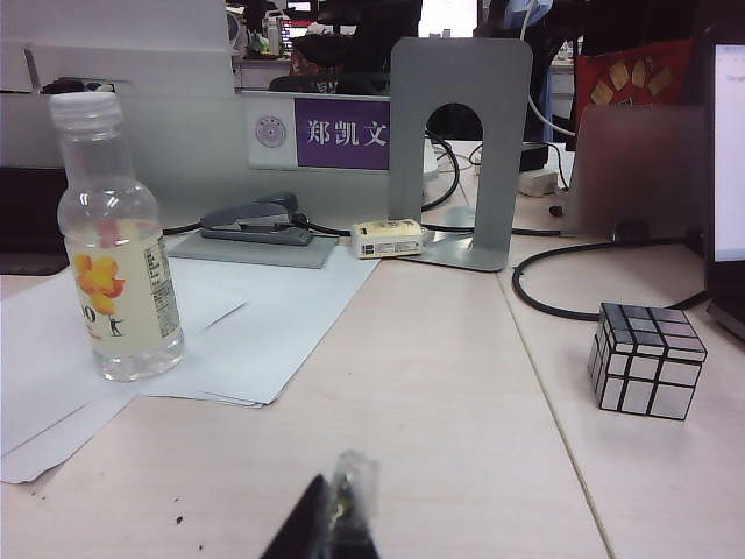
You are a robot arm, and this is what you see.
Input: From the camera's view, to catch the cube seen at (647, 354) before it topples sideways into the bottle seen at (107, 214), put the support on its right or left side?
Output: Left
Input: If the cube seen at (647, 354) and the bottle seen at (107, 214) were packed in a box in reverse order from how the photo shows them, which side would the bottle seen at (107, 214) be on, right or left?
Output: Right
